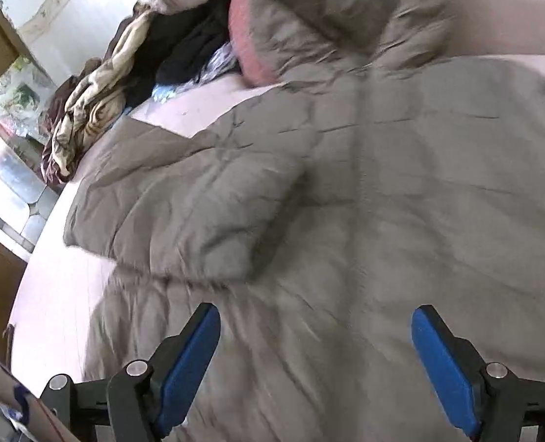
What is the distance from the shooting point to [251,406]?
0.155 m

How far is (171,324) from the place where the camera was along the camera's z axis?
0.706 feet

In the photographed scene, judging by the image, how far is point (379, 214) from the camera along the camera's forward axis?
217 mm

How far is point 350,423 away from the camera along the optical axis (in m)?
0.135

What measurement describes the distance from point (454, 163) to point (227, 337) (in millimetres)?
223

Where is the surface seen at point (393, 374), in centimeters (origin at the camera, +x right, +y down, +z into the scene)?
(6.5, 8.5, 14.1)

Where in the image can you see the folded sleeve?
[187, 207]

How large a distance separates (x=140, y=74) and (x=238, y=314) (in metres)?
0.751

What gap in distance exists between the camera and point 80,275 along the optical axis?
0.402m

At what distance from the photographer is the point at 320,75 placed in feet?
1.168

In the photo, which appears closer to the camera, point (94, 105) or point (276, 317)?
point (276, 317)

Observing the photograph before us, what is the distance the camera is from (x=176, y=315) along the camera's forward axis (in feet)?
0.716

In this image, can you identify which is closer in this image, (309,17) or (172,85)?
(309,17)

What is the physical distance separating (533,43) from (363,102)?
0.363m

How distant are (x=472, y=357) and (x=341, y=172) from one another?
0.211 m

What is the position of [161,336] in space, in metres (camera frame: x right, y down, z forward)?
(-0.089, 0.088, 0.212)

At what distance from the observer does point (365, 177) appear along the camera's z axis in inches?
9.68

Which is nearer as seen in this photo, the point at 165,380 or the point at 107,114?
the point at 165,380
